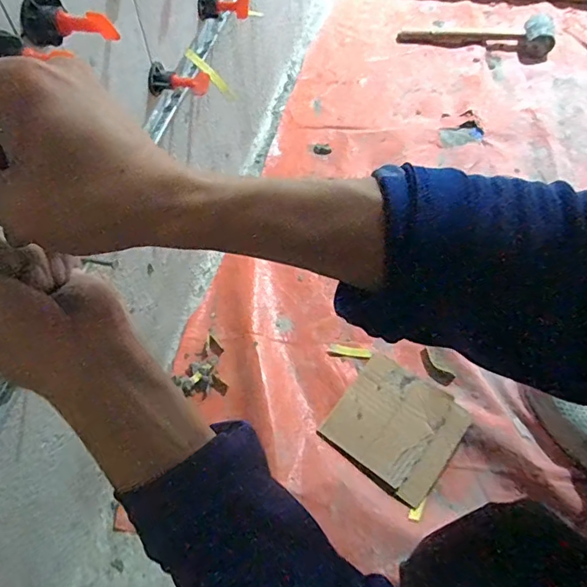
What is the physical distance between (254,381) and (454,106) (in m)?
0.74

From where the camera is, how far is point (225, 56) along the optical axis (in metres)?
0.74

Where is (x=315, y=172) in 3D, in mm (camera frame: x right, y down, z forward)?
(42, -244, 973)

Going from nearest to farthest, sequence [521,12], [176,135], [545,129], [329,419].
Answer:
[176,135], [329,419], [545,129], [521,12]

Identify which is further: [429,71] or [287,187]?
[429,71]

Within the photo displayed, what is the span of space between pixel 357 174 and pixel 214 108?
0.34 meters

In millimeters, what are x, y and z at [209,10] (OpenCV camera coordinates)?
(-101, -339, 559)

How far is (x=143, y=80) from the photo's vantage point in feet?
1.50

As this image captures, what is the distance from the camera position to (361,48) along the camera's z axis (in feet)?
3.92

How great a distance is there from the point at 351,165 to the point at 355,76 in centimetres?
29.5

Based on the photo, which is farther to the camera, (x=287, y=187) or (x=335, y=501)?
(x=335, y=501)

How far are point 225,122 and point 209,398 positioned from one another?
17.44 inches

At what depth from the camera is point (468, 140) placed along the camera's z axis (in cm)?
100.0

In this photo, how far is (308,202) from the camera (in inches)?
9.07

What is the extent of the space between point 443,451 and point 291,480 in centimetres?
19.8

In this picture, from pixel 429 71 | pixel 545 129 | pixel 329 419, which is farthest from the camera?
pixel 429 71

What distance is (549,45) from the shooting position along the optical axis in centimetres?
113.3

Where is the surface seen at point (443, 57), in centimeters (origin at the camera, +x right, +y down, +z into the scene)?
(35.0, -55.9, 115.7)

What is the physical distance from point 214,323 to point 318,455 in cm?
25.1

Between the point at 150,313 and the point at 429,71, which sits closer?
the point at 150,313

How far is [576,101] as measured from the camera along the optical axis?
107.1 centimetres

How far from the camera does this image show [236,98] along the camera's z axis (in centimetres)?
83.3

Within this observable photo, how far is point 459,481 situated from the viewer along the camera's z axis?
672 mm
